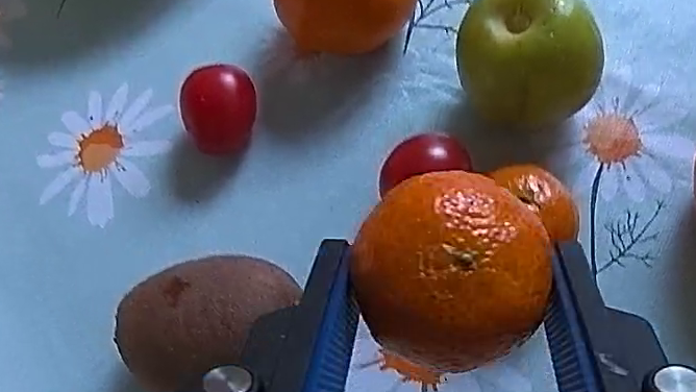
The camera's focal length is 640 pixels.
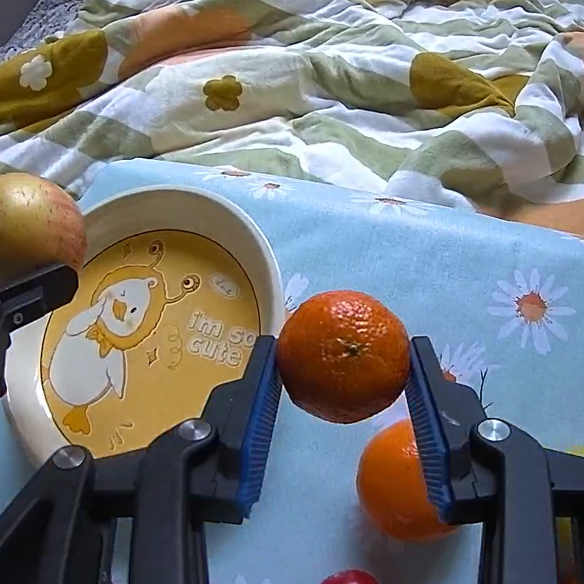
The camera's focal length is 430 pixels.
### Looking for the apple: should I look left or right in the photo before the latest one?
Right

